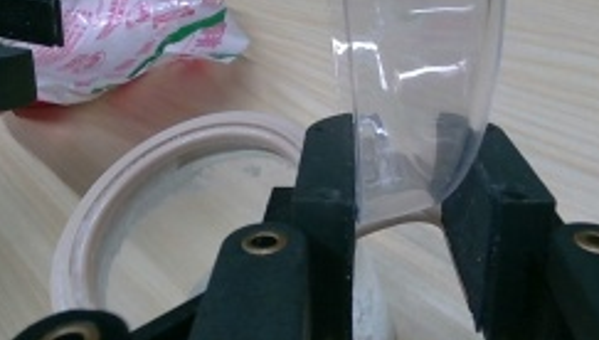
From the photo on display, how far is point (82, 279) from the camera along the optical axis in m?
0.14

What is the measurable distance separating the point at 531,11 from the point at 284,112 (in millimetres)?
157

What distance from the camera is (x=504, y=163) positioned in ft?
0.27

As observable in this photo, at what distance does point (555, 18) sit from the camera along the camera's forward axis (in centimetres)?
28.9

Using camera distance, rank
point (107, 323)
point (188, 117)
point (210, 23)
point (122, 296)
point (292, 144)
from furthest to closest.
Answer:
point (188, 117) > point (210, 23) > point (122, 296) > point (292, 144) > point (107, 323)

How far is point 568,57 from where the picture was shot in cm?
26.6

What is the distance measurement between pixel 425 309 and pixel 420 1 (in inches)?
6.07

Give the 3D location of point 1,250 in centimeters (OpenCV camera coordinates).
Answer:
(-15.3, 4.1, 29.6)

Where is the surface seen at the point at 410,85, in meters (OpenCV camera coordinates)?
(0.018, -0.014, 0.085)

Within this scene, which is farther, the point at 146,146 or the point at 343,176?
the point at 146,146

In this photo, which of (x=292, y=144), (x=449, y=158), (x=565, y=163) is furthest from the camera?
(x=565, y=163)

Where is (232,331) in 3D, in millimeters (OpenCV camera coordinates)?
(-6, 16, 56)

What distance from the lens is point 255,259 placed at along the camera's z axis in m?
0.07

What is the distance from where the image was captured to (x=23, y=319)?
0.26 m

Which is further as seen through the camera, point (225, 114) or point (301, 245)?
point (225, 114)

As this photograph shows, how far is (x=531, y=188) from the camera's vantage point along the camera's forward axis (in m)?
0.07

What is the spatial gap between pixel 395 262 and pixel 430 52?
0.507ft

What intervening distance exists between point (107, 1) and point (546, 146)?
267mm

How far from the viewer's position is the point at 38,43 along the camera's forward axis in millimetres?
212

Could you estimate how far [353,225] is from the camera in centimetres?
7.5

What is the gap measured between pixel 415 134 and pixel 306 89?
0.23 m

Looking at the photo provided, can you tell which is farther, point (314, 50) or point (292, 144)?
point (314, 50)

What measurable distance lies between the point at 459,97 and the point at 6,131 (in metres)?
0.36
